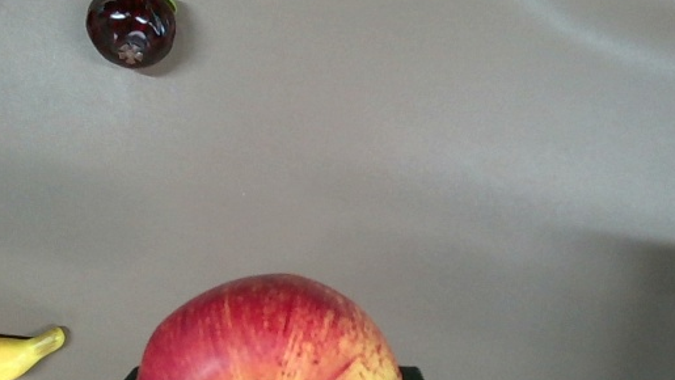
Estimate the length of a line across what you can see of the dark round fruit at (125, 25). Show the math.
True size ~ 6.1 cm
Opposite edges: (87, 25), (174, 25)
Size in pixels = 174 - 87 = 87 px
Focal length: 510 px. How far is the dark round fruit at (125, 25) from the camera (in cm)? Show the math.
Distance from the camera = focal length * true size / size in pixels = 510 * 6.1 / 87 = 35.8 cm
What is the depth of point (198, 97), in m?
0.412
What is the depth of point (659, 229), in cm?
46.1
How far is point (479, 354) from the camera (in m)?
0.466
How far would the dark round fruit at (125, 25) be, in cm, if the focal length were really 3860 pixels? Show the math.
Distance from the camera = focal length * true size / size in pixels = 3860 * 6.1 / 87 = 270.6 cm
